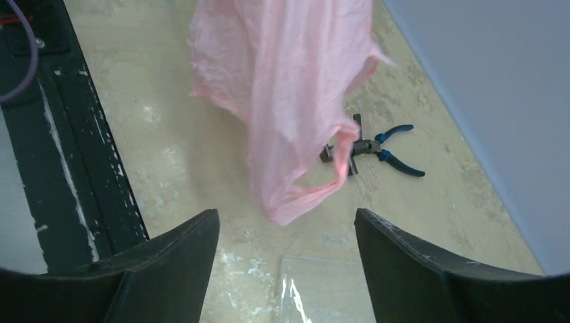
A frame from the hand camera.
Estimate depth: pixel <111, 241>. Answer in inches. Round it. ~15 in
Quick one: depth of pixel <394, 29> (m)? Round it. ~0.75 m
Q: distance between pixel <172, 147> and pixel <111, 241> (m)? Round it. ~0.16 m
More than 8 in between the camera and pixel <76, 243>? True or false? true
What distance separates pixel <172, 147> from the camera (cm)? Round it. ~46 cm
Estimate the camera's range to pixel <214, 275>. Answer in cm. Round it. ~42 cm
